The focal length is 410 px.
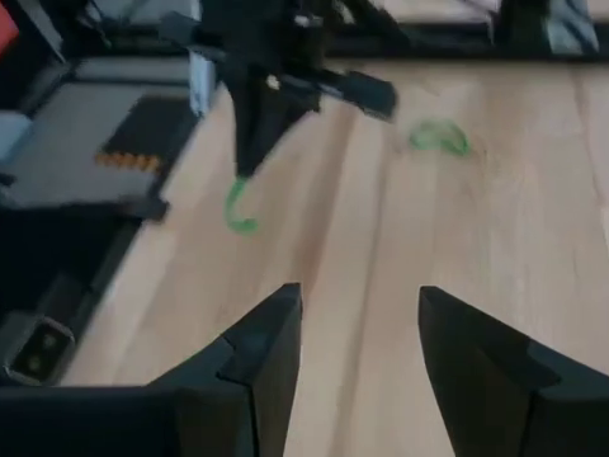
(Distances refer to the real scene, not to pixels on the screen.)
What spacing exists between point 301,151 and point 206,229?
13.1cm

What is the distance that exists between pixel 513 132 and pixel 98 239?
432 millimetres

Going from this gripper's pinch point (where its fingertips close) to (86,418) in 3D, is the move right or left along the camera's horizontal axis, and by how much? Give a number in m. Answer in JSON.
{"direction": "left", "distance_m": 0.035}

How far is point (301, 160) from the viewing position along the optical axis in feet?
1.433

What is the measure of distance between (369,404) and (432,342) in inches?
8.40

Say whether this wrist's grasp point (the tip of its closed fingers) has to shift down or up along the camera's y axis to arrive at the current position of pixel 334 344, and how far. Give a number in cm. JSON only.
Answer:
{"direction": "down", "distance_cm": 7.0}

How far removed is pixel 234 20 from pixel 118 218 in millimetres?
250

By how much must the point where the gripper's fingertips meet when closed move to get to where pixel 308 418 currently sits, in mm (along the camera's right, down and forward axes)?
(-13, 113, 177)

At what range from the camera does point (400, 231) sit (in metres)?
0.364

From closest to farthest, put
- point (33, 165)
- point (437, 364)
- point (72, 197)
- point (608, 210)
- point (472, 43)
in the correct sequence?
point (437, 364) < point (608, 210) < point (472, 43) < point (72, 197) < point (33, 165)

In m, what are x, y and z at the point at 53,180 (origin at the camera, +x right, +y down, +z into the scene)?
(-1.013, -0.192, 1.714)

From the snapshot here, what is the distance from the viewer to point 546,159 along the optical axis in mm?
386

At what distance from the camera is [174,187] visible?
442 millimetres

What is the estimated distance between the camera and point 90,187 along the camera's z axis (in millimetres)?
1659

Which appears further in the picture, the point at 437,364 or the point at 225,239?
the point at 225,239

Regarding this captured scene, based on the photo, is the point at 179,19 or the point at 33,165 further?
the point at 33,165

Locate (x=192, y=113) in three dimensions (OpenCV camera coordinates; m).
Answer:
(-0.137, -0.140, 0.512)

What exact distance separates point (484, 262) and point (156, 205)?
31.2cm

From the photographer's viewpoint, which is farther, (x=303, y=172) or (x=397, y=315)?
(x=303, y=172)

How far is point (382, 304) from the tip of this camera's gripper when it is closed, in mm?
227

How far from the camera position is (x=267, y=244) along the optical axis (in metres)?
0.379

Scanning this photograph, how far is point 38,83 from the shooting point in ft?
6.927

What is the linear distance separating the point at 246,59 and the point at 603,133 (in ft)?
1.172

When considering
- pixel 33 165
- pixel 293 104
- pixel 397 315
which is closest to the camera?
pixel 293 104

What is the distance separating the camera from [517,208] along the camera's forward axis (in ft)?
1.176

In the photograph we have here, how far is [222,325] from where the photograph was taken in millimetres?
338

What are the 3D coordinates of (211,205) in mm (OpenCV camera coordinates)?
(-93, -23, 419)
